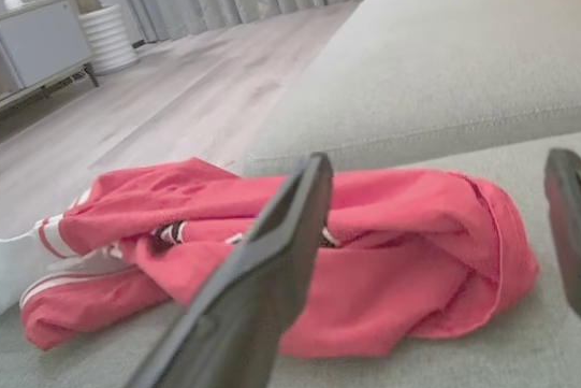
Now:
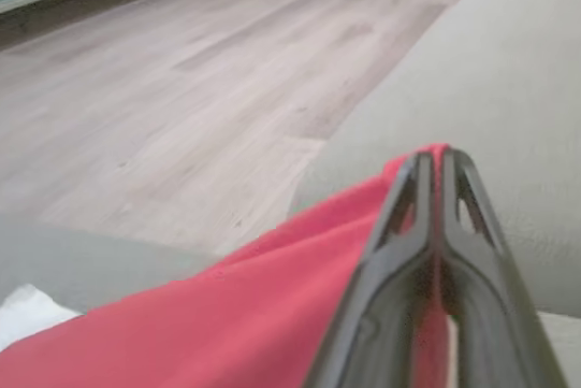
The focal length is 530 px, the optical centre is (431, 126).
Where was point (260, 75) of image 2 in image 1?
[181, 148]
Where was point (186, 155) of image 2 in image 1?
hidden
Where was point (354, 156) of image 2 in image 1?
[283, 123]
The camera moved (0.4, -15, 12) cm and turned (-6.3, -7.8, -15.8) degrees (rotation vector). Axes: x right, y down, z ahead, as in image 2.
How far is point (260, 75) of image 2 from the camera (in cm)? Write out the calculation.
Same point in image 1: (181, 148)
Lens distortion: small
With the camera's turn undone = (181, 148) rotated by (6.3, 7.8, 15.8) degrees = (273, 34)
Shift in y = 34 - 75 = -41 px
Pixels from centre = 34 - 126 = -92 px
Depth = (focal length * move down - pixels from centre * move ahead) / shift = (530 * (-15) - (-92) * 12) / (-41) = (-7950 - (-1104)) / (-41) = -6846 / (-41) = 167.0 cm
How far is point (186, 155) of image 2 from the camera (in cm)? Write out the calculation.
Same point in image 1: hidden, so can't triangulate
Estimated depth ≈ 125.3 cm
